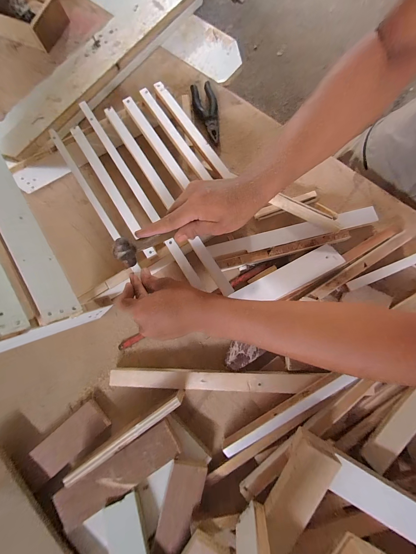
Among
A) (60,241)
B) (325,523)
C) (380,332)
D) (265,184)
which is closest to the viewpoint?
(380,332)

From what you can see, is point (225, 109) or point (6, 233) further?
point (225, 109)

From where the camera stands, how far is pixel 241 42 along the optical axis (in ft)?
4.562

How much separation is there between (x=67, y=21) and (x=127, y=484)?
0.941 metres

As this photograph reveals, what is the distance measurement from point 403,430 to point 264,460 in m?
0.221

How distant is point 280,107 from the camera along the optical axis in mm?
1377

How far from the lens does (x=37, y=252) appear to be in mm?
319

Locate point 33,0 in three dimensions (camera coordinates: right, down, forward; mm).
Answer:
(-400, -636, 507)

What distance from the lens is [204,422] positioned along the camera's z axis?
36.4cm

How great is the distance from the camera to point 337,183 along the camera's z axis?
441mm

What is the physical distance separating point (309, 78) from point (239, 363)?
1810 mm

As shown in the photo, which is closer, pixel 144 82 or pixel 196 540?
pixel 196 540

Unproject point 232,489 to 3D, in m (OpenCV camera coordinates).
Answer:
(0.036, 0.307, 0.318)

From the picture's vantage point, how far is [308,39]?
1.415 metres

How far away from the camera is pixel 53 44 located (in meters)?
0.503

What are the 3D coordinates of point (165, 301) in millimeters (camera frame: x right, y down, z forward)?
(-55, 31, 285)

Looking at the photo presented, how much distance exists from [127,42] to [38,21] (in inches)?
7.84

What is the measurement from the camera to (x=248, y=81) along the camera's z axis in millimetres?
1387

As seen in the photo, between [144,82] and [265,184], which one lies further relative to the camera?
[144,82]

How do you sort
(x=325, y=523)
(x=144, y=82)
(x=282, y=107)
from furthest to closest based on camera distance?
1. (x=282, y=107)
2. (x=144, y=82)
3. (x=325, y=523)

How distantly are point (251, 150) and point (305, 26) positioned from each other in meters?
1.754

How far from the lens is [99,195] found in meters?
0.453

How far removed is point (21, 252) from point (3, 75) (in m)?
0.528
